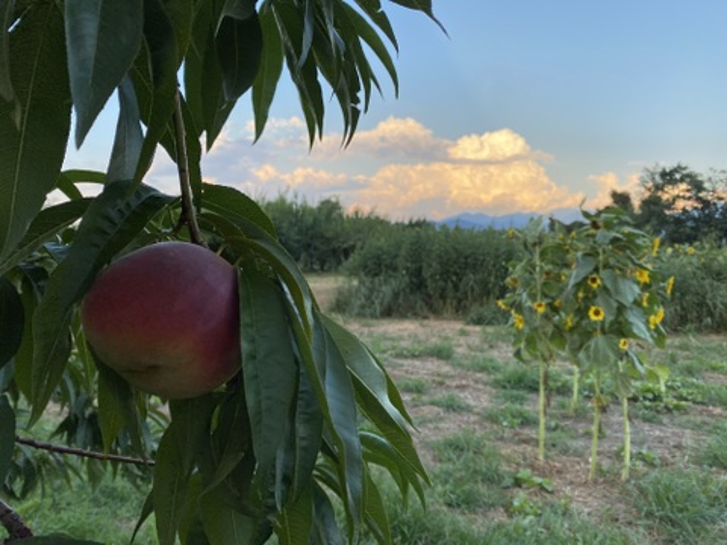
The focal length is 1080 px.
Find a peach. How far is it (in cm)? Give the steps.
Pixel: (167, 320)
Opposite edges: (97, 277), (240, 365)
Apparent span = sqrt((240 - 97)^2 + (365 - 277)^2) = 168 px
Actual span: about 7.4 cm
Distance from the camera = focal length * actual span / apparent span = 1080 * 7.4 / 168 = 47.6 cm
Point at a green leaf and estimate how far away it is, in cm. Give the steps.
Pixel: (82, 271)
Opposite edges: (31, 420), (131, 183)
Apparent span = sqrt((131 - 31)^2 + (420 - 183)^2) = 257 px
Actual span: about 11.3 cm
Distance from the camera = focal length * actual span / apparent span = 1080 * 11.3 / 257 = 47.5 cm
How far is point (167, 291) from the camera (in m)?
0.48
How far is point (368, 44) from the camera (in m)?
0.56
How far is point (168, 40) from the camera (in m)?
0.46
